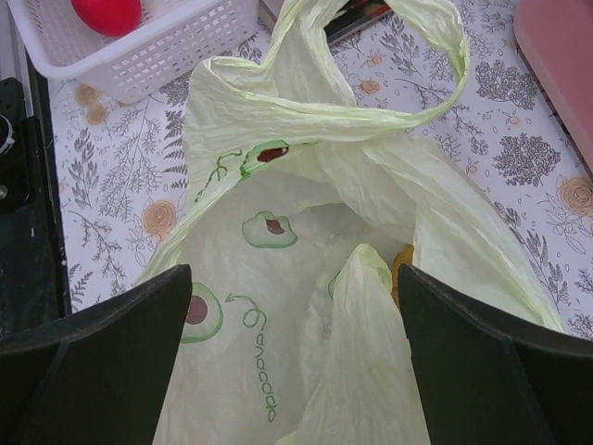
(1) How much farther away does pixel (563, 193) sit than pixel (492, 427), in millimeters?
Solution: ~269 millimeters
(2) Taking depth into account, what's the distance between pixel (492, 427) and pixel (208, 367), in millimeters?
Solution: ~234 millimeters
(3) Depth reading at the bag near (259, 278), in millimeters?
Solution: ~320 millimeters
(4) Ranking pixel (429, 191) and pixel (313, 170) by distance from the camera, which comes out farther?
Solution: pixel (313, 170)
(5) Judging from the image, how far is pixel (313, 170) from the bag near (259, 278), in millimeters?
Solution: ~115 millimeters
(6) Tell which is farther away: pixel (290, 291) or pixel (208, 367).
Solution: pixel (290, 291)
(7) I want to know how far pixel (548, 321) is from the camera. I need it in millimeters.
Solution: ~138 millimeters
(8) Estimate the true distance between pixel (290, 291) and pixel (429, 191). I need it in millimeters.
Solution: ~191 millimeters
